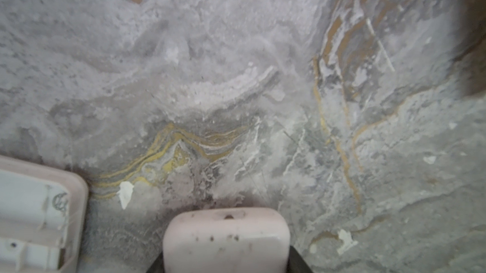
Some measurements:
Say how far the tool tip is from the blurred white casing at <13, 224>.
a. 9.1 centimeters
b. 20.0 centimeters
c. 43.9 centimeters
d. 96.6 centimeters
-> a
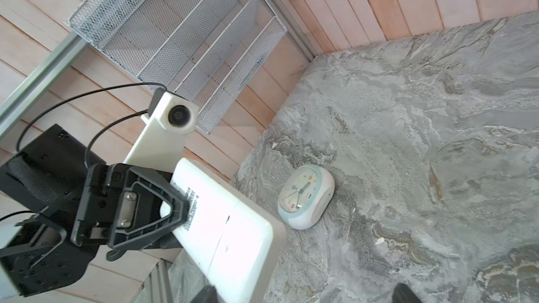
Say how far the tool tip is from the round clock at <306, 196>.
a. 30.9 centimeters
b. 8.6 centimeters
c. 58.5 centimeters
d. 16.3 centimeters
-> a
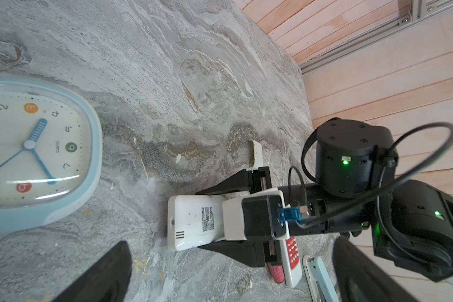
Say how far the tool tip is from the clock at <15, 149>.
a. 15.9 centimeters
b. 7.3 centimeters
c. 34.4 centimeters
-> a
